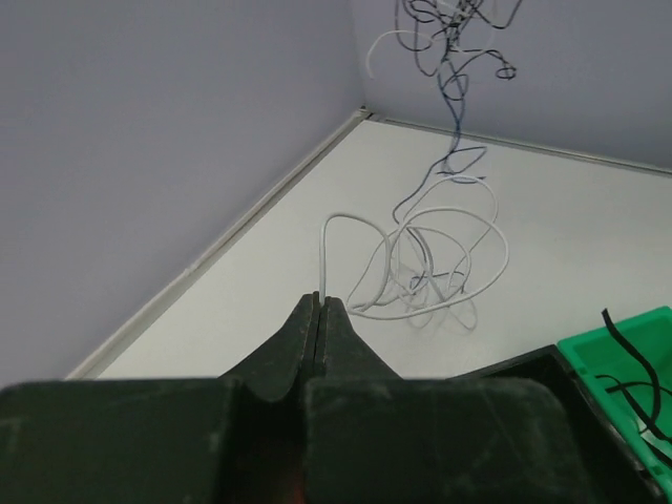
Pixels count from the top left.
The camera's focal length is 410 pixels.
<question>Say whether the spot at pixel (208, 163) sits closer to the lens than the spot at pixel (46, 247) does. (yes/no)</question>
<answer>no</answer>
<question>is the spot at pixel (615, 240) more distant from the lens than the spot at pixel (374, 21)
(yes/no)</question>
<answer>no</answer>
<question>Does the spot at pixel (49, 156) fall at a range of less than 300 millimeters from the camera? (yes/no)</question>
<answer>no</answer>
<question>Farther one, the spot at pixel (98, 357) or the spot at pixel (320, 59)?</question>
<answer>the spot at pixel (320, 59)</answer>
